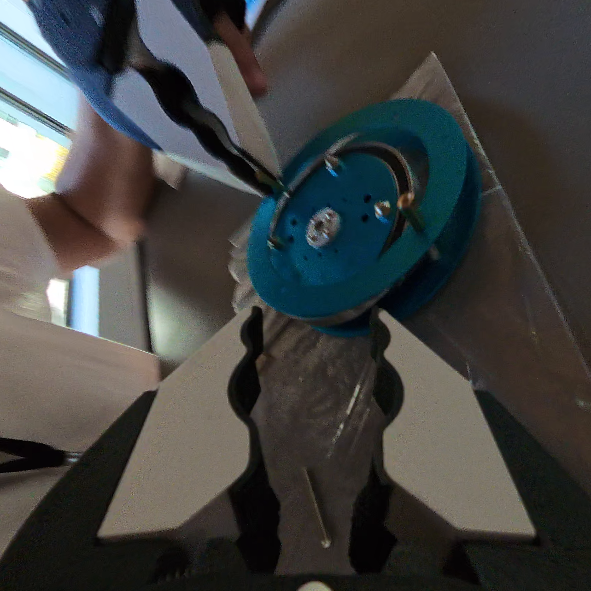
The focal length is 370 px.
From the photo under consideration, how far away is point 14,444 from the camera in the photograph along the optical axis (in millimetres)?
248

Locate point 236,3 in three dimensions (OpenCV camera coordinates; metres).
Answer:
(-0.030, -0.151, 0.226)

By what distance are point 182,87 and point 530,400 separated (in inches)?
9.56

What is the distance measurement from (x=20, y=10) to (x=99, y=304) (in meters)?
3.334

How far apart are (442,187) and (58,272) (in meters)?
0.429

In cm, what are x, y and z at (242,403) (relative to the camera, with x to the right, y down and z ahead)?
(-1.4, 2.9, 9.6)

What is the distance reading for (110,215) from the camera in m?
0.456

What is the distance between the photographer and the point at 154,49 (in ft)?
0.702

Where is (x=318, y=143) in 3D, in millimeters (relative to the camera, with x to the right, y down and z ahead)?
(14, -83, 228)

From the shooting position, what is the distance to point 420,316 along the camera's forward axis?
165 mm

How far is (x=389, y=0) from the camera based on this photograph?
264mm

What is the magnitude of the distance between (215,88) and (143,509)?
19.8cm

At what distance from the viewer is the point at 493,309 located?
14.3 cm

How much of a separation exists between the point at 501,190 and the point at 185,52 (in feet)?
0.540

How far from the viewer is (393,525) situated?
0.215 ft

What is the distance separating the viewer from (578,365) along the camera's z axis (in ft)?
0.380

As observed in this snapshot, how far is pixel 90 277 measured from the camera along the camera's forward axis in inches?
89.04
